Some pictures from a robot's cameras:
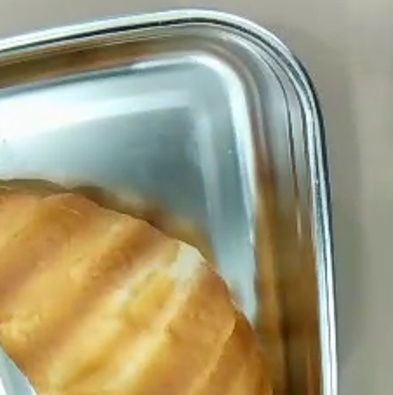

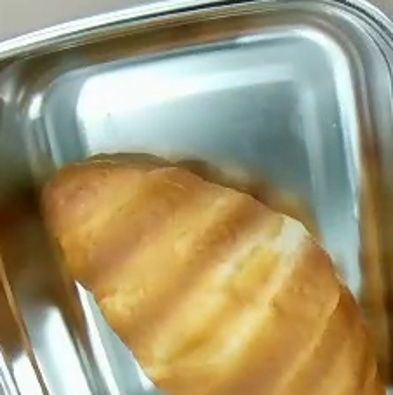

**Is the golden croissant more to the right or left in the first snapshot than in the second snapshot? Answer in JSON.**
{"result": "left"}

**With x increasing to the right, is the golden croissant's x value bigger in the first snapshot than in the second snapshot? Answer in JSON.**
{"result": "no"}

